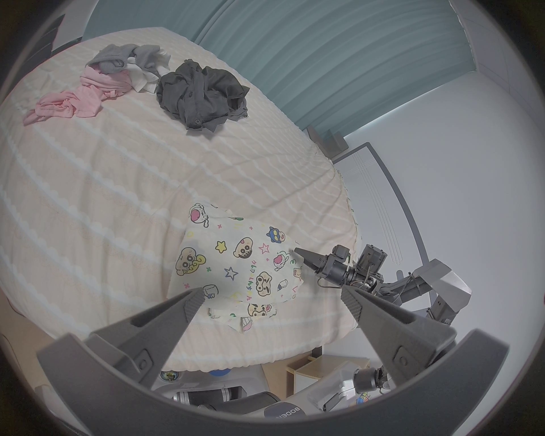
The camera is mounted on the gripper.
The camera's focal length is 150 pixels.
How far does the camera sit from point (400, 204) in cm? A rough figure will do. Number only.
81
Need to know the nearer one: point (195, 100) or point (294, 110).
point (195, 100)
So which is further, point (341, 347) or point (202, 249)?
point (341, 347)
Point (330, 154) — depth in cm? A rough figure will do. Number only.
144
